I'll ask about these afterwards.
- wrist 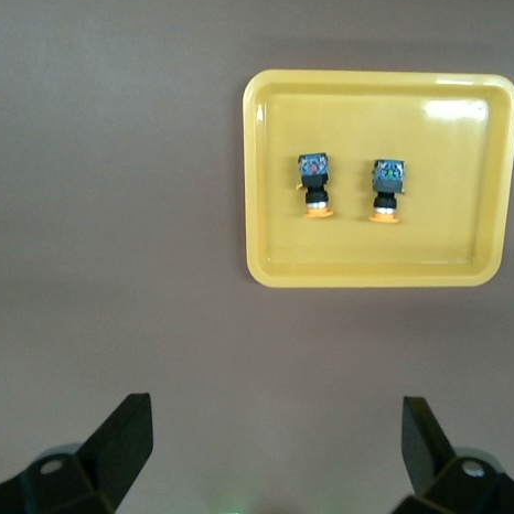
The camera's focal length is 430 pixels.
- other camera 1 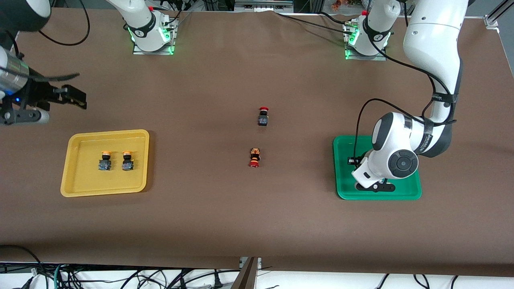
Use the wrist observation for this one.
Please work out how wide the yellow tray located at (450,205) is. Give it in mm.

334

